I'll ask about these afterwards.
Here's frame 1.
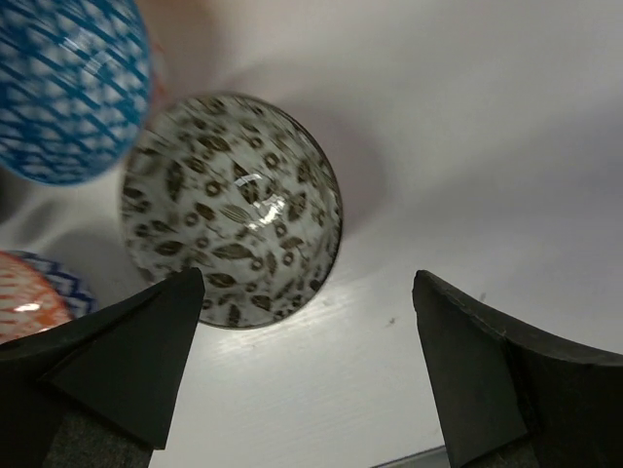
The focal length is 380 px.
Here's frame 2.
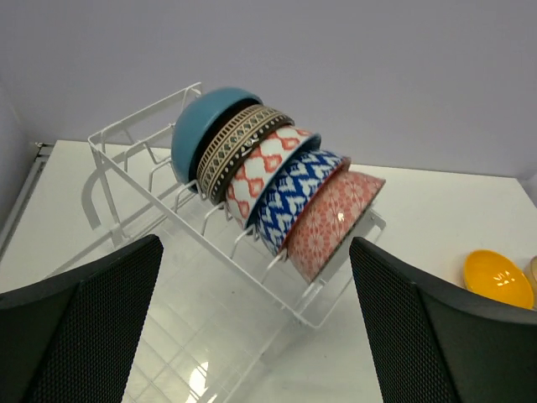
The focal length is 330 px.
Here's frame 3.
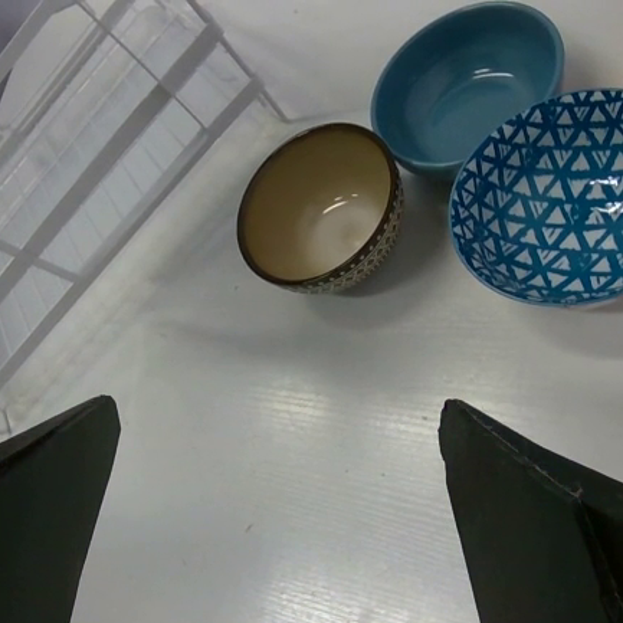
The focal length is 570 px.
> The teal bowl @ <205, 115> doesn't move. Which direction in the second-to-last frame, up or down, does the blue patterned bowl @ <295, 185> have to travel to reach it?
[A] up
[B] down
A
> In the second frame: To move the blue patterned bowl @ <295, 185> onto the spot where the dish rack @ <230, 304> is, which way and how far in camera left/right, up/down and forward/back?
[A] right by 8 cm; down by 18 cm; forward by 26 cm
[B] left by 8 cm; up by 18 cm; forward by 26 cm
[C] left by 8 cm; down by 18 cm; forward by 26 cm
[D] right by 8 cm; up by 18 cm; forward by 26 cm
C
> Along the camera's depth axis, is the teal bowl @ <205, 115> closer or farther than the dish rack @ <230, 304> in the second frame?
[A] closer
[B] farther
A
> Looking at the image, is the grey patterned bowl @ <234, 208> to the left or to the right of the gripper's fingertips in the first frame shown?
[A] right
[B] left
B
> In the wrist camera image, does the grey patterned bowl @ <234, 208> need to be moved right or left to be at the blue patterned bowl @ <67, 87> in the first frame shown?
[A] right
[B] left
B
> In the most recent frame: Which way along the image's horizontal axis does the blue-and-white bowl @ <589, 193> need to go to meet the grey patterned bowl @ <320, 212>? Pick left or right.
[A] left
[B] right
A
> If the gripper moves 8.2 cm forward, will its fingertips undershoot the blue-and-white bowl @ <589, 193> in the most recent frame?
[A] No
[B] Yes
B
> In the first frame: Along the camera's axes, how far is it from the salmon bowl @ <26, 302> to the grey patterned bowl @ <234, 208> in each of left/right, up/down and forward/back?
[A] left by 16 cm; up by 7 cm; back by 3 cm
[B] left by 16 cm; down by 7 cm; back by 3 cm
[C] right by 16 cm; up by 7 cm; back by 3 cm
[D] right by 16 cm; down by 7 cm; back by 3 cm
C
